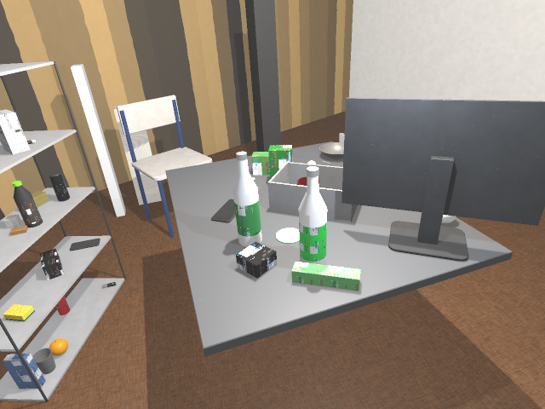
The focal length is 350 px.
The camera is separated from the monitor near x=444, y=165 by 3.1 feet.
Between the bowl near x=333, y=150 and the spot at pixel x=416, y=218, the nearer to the camera turns out to be the spot at pixel x=416, y=218.
Looking through the camera, the phone near x=225, y=212 is about 4.3 feet away.
The range from the camera to the coaster near x=288, y=235 is 3.8 feet.
